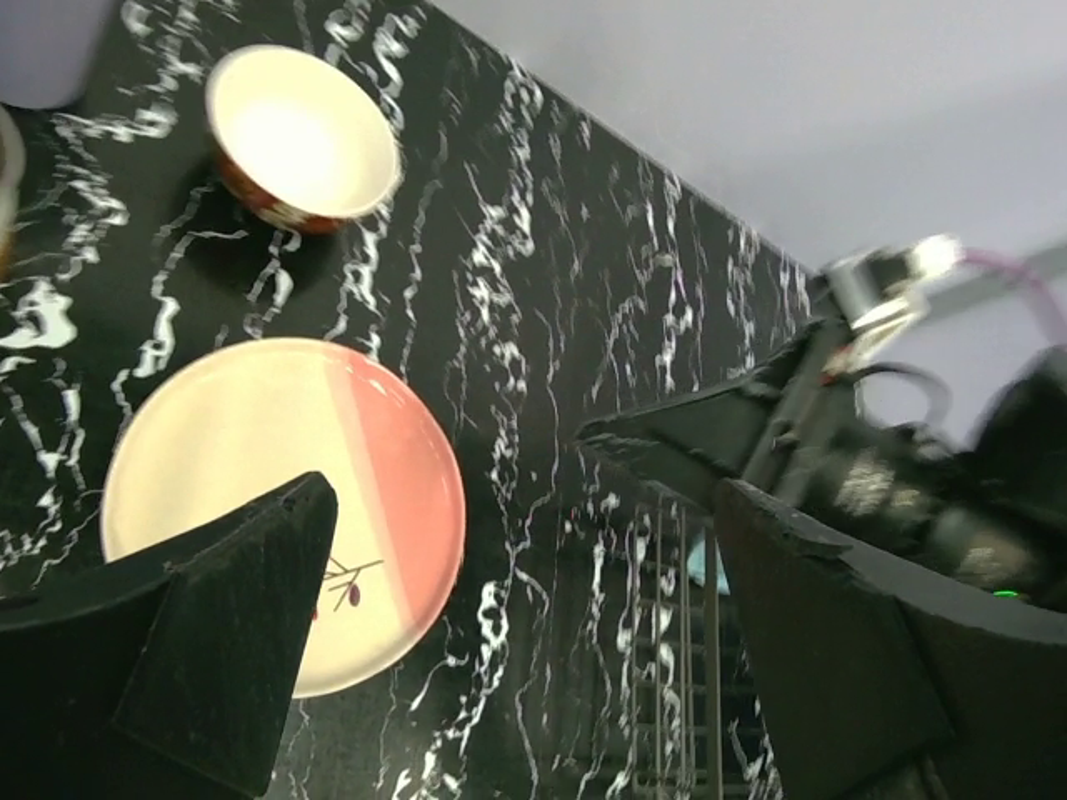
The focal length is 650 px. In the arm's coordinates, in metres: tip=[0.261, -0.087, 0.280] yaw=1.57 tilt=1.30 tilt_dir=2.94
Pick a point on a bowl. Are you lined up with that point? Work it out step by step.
Bowl: pixel (305, 145)
Where the gripper would land, going straight down: (233, 583)
Gap right in the picture ≈ -0.010 m (measured in the arm's xy plane; from this camera angle, the point appears right of the landing spot)
Gap up in the picture ≈ 0.279 m
Picture right, in the arm's axes = (cos(yaw), sin(yaw)) = (cos(1.57), sin(1.57)) = (0.001, 1.000)
Picture up, in the arm's axes = (-sin(yaw), cos(yaw)) = (-1.000, 0.001)
Move = gap right · picture right + gap up · picture up = -0.010 · (0.001, 1.000) + 0.279 · (-1.000, 0.001) = (-0.279, -0.010) m
New position = tip + move = (0.261, -0.087) + (-0.279, -0.010) = (-0.018, -0.097) m
Length of the move = √((-0.279)² + (-0.010)²) = 0.279 m
Lined up (within 0.02 m)? 0.279 ≥ 0.02, so no
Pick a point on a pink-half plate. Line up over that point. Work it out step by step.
Pink-half plate: pixel (264, 412)
Where the gripper would land, going straight down: (233, 583)
Gap right in the picture ≈ -0.001 m
Gap up in the picture ≈ 0.099 m
Picture right, in the arm's axes = (cos(yaw), sin(yaw)) = (cos(1.57), sin(1.57)) = (0.001, 1.000)
Picture up, in the arm's axes = (-sin(yaw), cos(yaw)) = (-1.000, 0.001)
Move = gap right · picture right + gap up · picture up = -0.001 · (0.001, 1.000) + 0.099 · (-1.000, 0.001) = (-0.099, -0.001) m
New position = tip + move = (0.261, -0.087) + (-0.099, -0.001) = (0.162, -0.088) m
Length of the move = √((-0.099)² + (-0.001)²) = 0.099 m
Lined up to begin with (within 0.02 m)? 0.099 ≥ 0.02, so no
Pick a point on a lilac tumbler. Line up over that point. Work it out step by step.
Lilac tumbler: pixel (50, 37)
Where the gripper would land, going straight down: (233, 583)
Gap right in the picture ≈ -0.143 m
Gap up in the picture ≈ 0.248 m
Picture right, in the arm's axes = (cos(yaw), sin(yaw)) = (cos(1.57), sin(1.57)) = (0.001, 1.000)
Picture up, in the arm's axes = (-sin(yaw), cos(yaw)) = (-1.000, 0.001)
Move = gap right · picture right + gap up · picture up = -0.143 · (0.001, 1.000) + 0.248 · (-1.000, 0.001) = (-0.248, -0.143) m
New position = tip + move = (0.261, -0.087) + (-0.248, -0.143) = (0.013, -0.230) m
Length of the move = √((-0.248)² + (-0.143)²) = 0.286 m
Lined up to begin with (within 0.02 m)? 0.286 ≥ 0.02, so no
